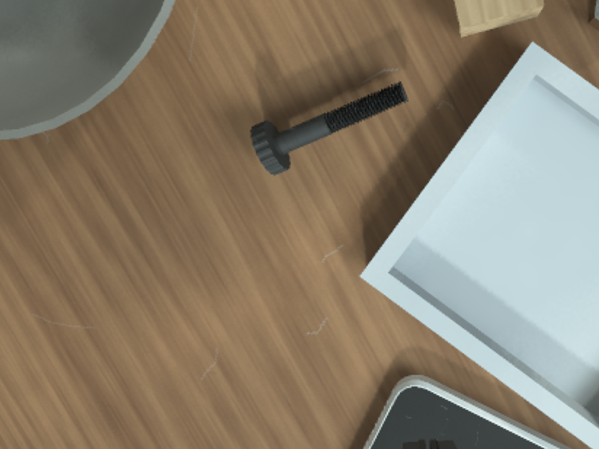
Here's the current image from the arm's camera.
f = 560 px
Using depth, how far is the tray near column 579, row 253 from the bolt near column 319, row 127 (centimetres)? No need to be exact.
Around 10 centimetres.
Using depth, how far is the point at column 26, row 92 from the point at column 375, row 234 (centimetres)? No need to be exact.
Around 14 centimetres.
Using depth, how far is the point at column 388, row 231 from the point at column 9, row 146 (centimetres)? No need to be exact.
Around 16 centimetres.
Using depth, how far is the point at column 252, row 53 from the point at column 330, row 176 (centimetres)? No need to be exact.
Around 5 centimetres.
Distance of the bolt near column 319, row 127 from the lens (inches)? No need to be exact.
Around 8 inches.
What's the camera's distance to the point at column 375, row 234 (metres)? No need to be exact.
Around 0.21 metres.
